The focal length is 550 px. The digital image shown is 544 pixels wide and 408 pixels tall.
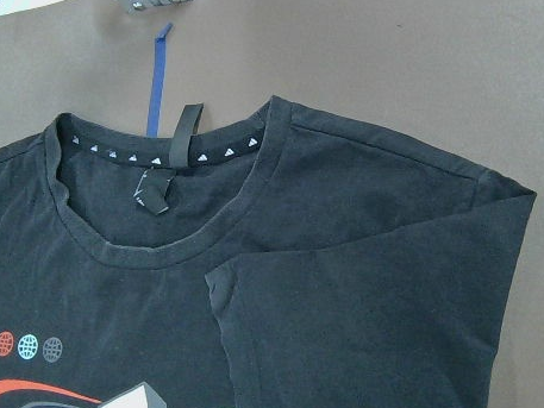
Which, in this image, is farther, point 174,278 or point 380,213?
point 174,278

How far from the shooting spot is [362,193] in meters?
0.347

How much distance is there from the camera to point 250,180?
0.374m

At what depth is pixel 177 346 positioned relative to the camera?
0.359 m

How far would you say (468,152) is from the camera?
0.338 meters

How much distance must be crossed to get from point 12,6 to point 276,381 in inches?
23.24

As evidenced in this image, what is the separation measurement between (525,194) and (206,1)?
0.277 m

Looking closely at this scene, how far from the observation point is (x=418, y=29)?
1.217 feet

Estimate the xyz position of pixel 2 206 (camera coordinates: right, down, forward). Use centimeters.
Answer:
(-22.0, 0.2, 44.6)

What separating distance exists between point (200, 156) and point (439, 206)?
167 millimetres

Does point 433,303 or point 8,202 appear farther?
point 8,202

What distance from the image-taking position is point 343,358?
0.311 m

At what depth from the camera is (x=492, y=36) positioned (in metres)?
0.353

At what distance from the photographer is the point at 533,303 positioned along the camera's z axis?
30.1 cm

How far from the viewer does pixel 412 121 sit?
35.5 centimetres

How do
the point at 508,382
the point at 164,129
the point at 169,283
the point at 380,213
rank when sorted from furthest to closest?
the point at 164,129
the point at 169,283
the point at 380,213
the point at 508,382

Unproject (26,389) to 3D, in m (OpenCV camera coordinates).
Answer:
(-0.175, 0.133, 0.388)

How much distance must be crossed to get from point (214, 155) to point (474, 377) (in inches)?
8.61

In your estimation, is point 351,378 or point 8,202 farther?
point 8,202

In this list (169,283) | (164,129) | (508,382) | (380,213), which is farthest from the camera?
(164,129)

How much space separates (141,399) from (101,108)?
229 millimetres

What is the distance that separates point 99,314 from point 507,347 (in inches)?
10.40

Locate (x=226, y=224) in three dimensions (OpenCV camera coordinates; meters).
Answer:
(-0.031, 0.014, 0.371)
